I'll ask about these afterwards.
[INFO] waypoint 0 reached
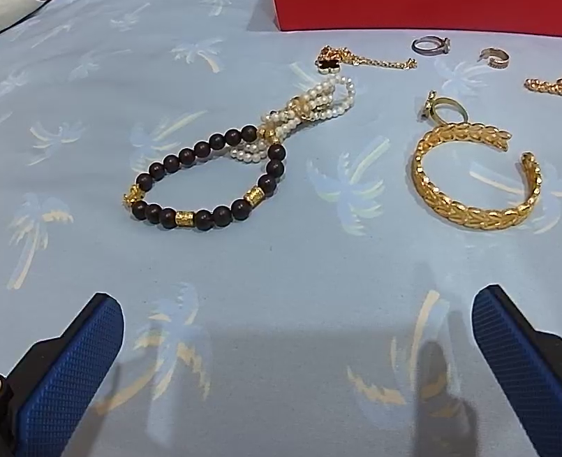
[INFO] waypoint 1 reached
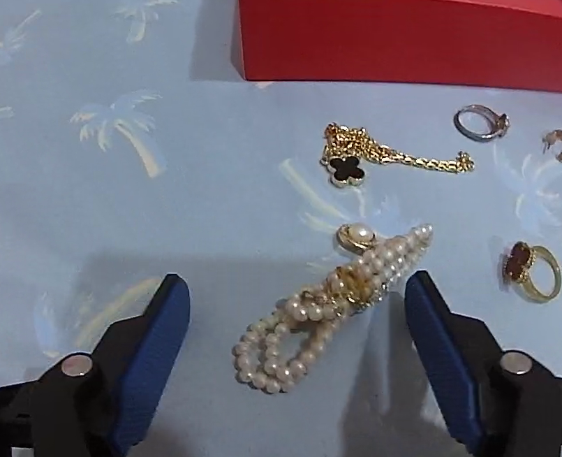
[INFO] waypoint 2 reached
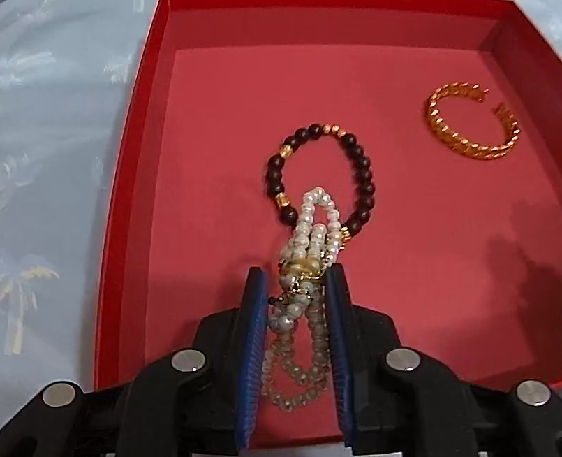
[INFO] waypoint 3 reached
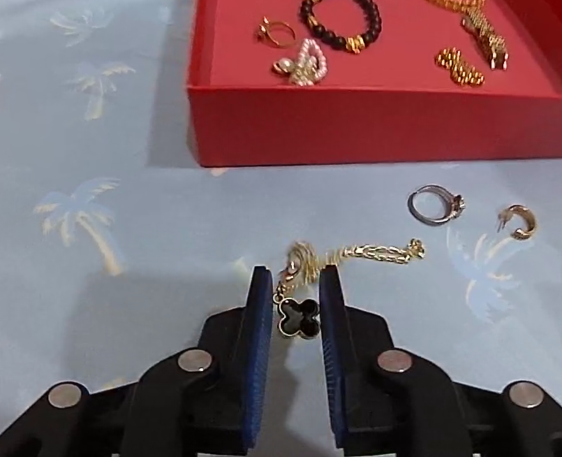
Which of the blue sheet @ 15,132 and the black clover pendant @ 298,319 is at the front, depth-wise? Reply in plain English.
The black clover pendant.
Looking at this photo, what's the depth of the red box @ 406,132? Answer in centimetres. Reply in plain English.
It's about 17.4 centimeters away.
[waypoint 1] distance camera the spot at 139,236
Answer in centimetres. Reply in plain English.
It's roughly 13.9 centimeters from the lens.
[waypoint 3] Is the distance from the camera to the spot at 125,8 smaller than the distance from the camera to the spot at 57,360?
No
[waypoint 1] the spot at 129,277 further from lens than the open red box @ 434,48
No
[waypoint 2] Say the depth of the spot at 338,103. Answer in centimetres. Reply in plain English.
Maybe 24.0 centimeters.
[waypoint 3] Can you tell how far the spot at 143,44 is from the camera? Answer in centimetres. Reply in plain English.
I'd estimate 24.0 centimeters.
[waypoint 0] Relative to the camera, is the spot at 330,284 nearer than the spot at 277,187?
Yes
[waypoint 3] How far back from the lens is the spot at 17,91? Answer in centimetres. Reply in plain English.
21.4 centimeters.
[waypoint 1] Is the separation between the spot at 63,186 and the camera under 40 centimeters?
Yes
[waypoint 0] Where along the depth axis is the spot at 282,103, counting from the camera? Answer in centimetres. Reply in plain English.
Roughly 22.2 centimeters from the viewpoint.
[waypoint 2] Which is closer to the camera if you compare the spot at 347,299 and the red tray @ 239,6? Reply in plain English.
Looks like the spot at 347,299.
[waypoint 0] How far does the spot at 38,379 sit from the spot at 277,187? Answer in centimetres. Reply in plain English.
Around 13.0 centimeters.
